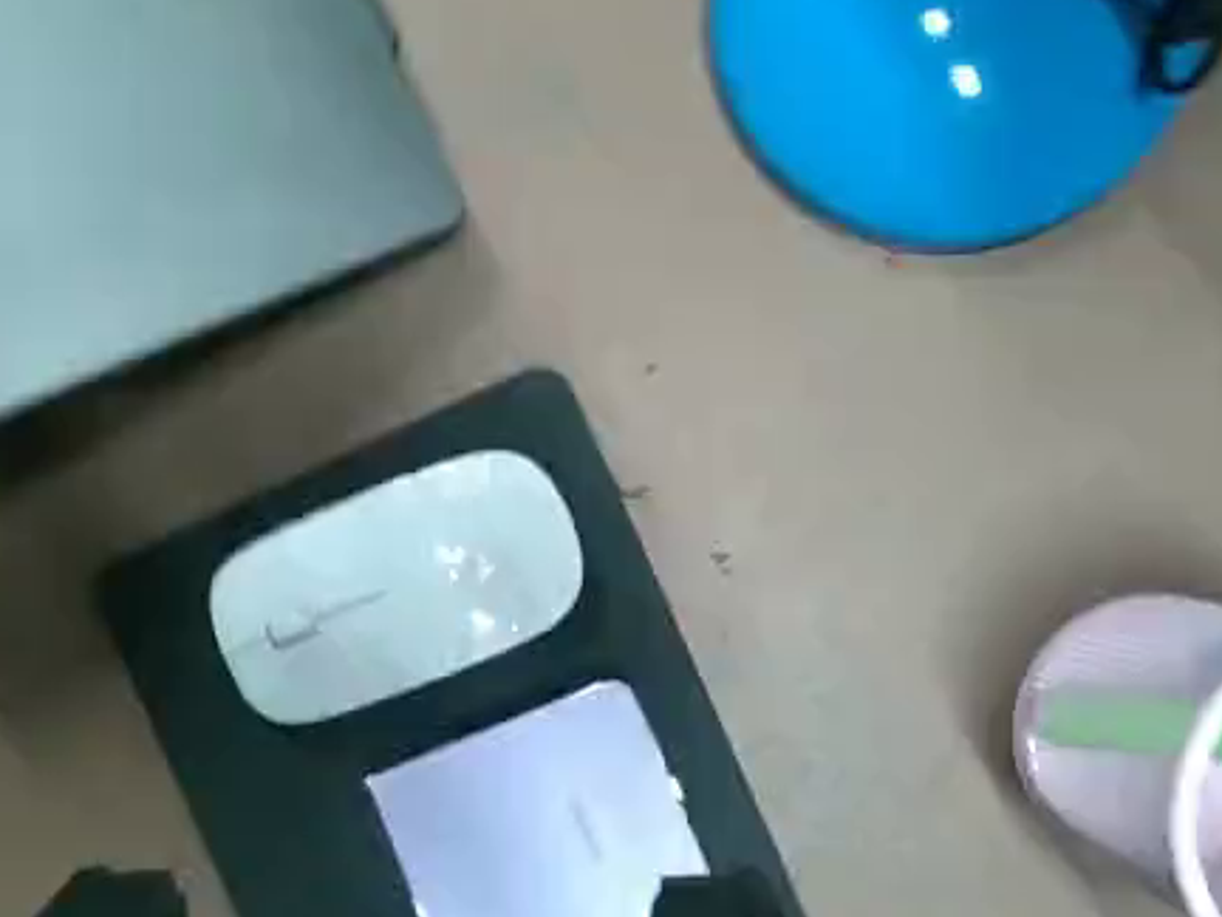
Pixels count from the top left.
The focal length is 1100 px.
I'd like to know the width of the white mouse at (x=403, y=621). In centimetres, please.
5.7 centimetres
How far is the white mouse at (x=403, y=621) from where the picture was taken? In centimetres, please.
30.9 centimetres
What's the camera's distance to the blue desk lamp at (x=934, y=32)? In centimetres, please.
30.8 centimetres
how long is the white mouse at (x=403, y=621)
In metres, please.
0.110 metres
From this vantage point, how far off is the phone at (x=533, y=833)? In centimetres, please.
33.2 centimetres
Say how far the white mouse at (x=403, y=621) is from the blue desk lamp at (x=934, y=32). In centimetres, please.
22.5 centimetres
